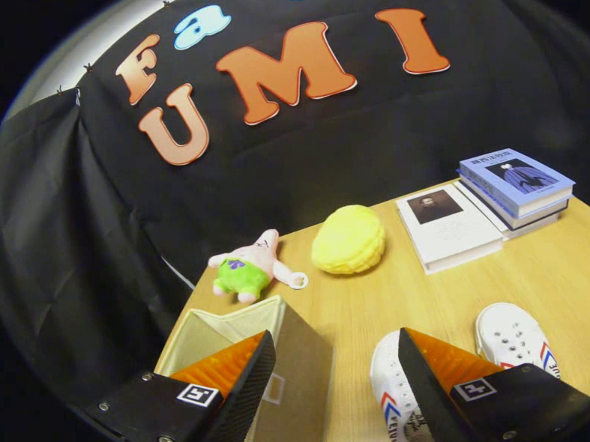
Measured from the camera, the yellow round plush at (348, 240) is 44.9 cm away.
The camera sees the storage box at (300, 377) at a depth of 22.7 cm.
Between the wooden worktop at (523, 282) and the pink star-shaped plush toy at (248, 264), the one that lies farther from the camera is the pink star-shaped plush toy.
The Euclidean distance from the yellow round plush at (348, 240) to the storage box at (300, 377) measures 29.4 cm.
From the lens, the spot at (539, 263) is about 26.5 cm away.
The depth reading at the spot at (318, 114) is 69.8 cm.
